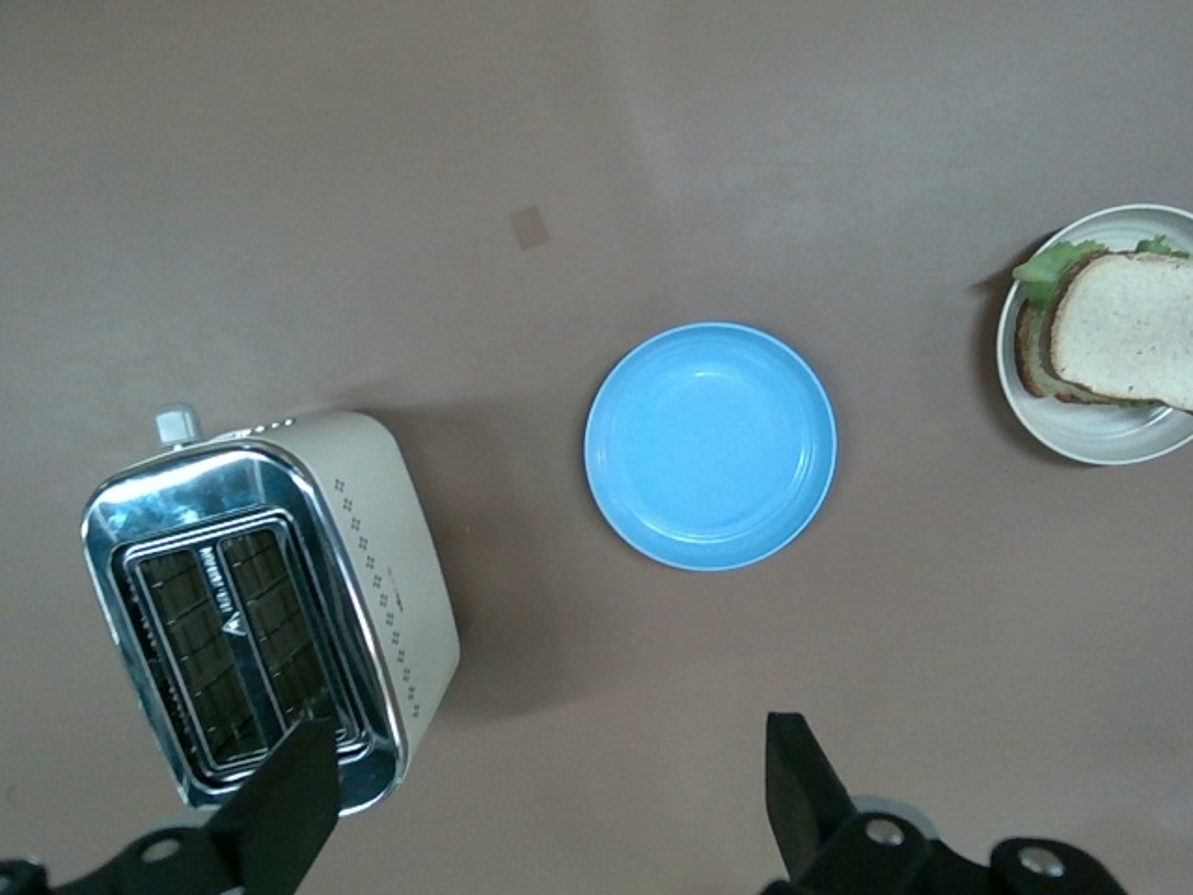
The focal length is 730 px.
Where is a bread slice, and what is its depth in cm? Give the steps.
Pixel: (1121, 344)
Opposite edges: (1120, 254), (1120, 398)
Size in the image = 398 - 254 = 144 px
Actual size ~ 10.6 cm
Distance from the camera = focal length * actual size / size in the image = 730 * 10.6 / 144 = 53.7 cm
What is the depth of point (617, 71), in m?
0.550
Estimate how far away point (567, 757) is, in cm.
64.4
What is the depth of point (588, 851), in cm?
65.9
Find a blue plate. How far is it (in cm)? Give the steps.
Pixel: (711, 439)
Opposite edges: (586, 446), (836, 446)
Size in the image = 836 - 586 = 250 px
Actual size ~ 19.9 cm
Distance from the camera = focal length * actual size / size in the image = 730 * 19.9 / 250 = 58.1 cm
